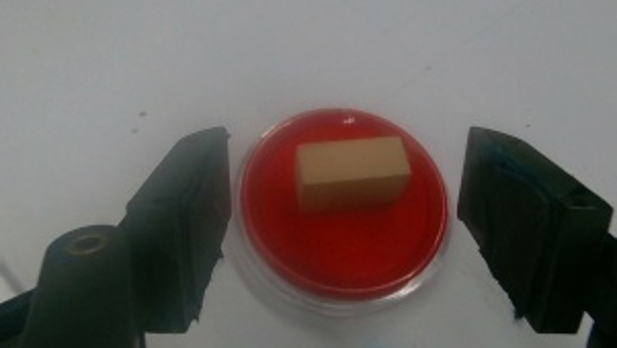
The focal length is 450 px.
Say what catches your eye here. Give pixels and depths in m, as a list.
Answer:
- red dish [343, 248]: 0.153 m
- tan block [351, 170]: 0.141 m

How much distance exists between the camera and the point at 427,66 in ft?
0.707

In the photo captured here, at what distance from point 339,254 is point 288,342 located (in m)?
0.033

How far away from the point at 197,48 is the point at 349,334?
0.144 m

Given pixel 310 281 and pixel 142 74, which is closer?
pixel 310 281

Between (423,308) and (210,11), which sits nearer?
(423,308)

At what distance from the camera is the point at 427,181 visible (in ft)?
0.548

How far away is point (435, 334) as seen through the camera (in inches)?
6.10

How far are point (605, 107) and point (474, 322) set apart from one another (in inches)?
5.20

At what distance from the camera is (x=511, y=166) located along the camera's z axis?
0.287 ft

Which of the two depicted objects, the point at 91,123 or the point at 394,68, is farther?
the point at 394,68

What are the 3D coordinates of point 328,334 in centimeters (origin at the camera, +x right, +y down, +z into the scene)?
(0.7, 5.4, 15.2)

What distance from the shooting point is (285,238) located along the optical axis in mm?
153

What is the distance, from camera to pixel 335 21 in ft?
0.740

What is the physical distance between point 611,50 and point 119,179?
0.253 meters

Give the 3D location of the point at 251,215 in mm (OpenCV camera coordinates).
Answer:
(-20, 14, 155)

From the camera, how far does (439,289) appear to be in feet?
0.533

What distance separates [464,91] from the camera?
0.209 meters
